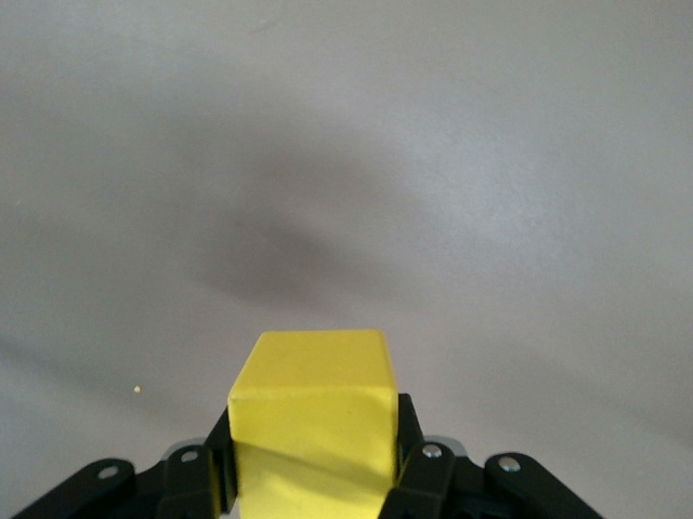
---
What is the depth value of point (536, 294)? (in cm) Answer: 30.5
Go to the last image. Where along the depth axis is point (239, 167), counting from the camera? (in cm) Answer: 29.9
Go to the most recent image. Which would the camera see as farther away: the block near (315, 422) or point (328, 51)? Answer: point (328, 51)
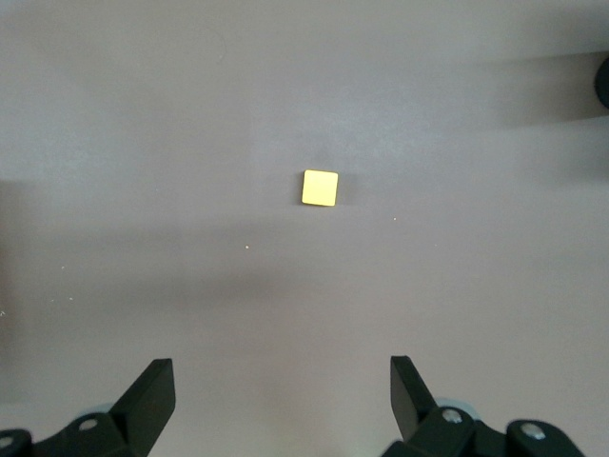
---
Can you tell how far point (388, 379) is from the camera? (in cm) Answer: 63.9
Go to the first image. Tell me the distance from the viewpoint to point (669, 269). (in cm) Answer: 29.5
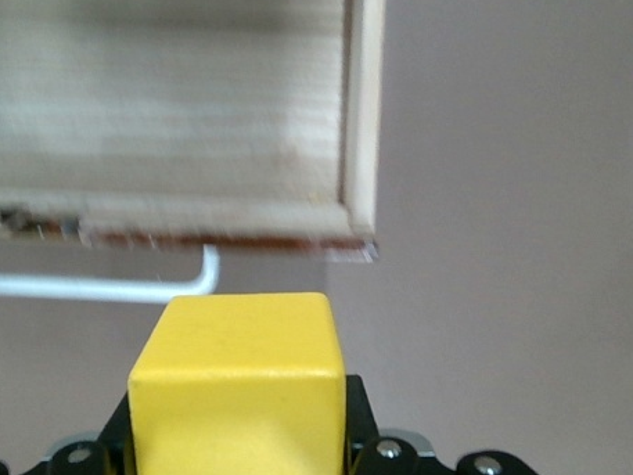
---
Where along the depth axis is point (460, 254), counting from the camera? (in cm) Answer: 43.6
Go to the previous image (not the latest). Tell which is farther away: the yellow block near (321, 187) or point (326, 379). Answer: point (326, 379)
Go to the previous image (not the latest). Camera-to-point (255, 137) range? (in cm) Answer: 58.0
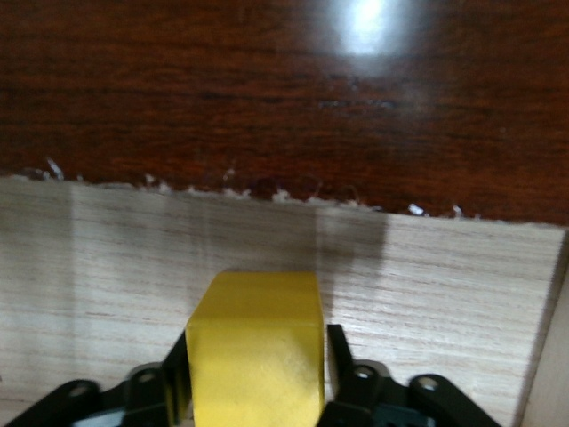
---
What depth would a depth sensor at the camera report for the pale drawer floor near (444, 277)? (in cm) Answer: 16.7
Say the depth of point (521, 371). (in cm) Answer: 17.3
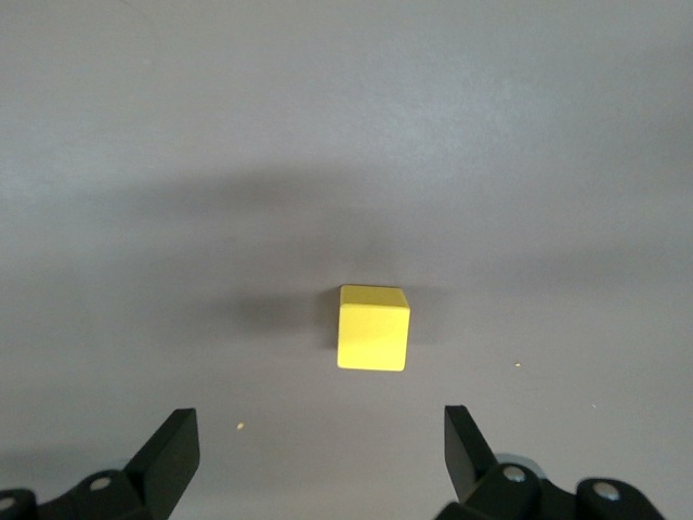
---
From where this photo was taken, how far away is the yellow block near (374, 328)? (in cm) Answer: 30.4
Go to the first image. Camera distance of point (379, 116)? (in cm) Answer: 28.6
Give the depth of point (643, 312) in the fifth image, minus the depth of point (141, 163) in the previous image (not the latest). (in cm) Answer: 27.3
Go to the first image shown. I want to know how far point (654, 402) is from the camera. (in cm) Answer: 31.6
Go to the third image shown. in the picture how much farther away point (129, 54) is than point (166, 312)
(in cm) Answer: 14.2
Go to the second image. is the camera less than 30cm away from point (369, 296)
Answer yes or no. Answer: no
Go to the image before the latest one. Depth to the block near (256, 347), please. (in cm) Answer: 12.5
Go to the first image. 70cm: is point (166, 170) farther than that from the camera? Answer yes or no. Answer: no
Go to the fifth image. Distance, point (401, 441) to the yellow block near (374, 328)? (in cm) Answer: 13.9
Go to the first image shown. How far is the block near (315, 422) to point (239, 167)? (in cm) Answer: 21.9
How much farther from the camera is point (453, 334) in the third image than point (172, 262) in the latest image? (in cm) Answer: 10.1
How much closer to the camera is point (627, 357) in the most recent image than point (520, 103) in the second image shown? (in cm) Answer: 21.3
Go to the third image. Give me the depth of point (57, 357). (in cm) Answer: 42.3
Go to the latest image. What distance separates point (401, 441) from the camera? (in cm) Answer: 37.8
